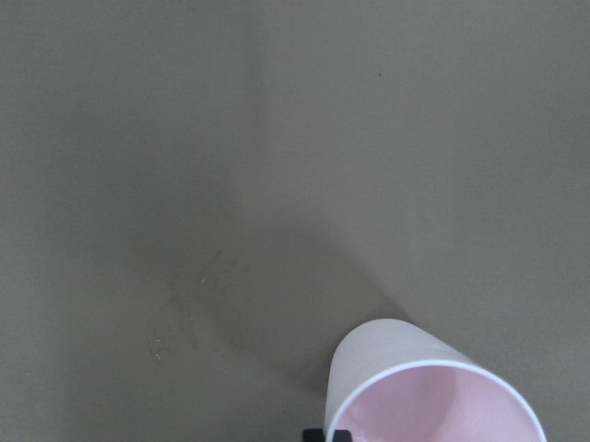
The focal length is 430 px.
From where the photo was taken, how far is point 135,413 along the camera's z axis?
0.730 feet

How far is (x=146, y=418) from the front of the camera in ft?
0.731

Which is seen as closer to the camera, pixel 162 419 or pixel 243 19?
pixel 243 19

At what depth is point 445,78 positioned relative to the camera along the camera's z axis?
8.28 inches

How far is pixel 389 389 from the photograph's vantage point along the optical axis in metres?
0.224

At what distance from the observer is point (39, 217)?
0.687ft

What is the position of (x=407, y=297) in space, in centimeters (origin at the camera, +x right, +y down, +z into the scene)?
(5.8, 3.8, 22.2)

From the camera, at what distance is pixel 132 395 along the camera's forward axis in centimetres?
22.1

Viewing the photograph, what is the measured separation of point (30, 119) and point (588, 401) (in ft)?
1.060

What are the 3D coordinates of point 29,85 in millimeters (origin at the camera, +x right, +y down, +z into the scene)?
(-126, -66, 202)

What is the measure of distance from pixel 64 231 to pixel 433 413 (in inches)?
8.20

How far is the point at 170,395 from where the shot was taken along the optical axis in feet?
0.728

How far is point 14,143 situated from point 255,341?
0.500 feet

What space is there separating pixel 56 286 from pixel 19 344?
36 millimetres

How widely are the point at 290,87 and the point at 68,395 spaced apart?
19.3 cm

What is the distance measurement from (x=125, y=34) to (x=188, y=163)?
0.066m

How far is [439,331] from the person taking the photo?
0.224 m

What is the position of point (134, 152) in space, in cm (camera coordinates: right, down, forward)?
(-7.8, -3.5, 20.8)

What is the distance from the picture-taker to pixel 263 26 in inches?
8.03
